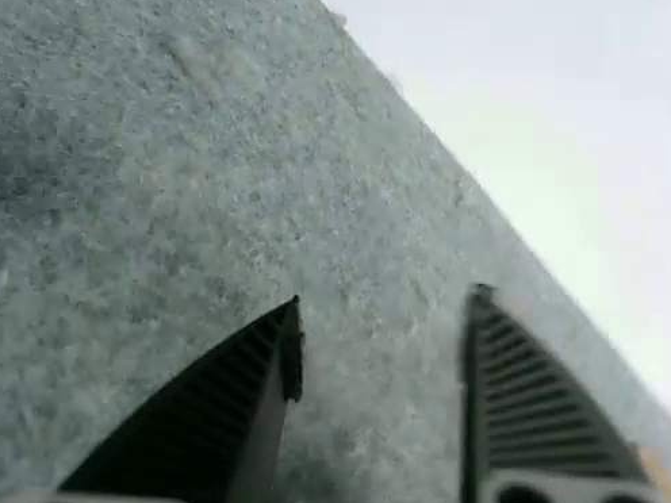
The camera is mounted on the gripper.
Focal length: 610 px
The z-distance from the camera to the surface at column 547, row 250 is 522 millimeters.
As the crow flies, the surface at column 547, row 250 to the surface at column 103, row 87 is 391 millimeters.
The actual distance between the surface at column 253, row 22 and the surface at column 420, row 188 is close to 155 millimeters.
The surface at column 420, row 188 is at a depth of 422 millimeters.
distance from the surface at column 520, row 22 to the surface at column 15, row 344 is roughly 369 millimeters
